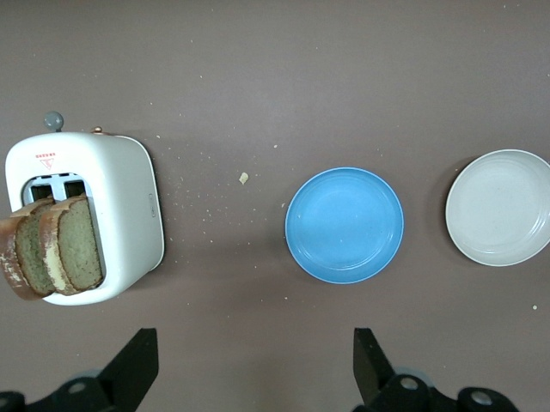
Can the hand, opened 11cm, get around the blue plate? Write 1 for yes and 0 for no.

0

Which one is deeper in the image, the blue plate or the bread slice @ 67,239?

the blue plate

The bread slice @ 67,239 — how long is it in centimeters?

~10.2cm

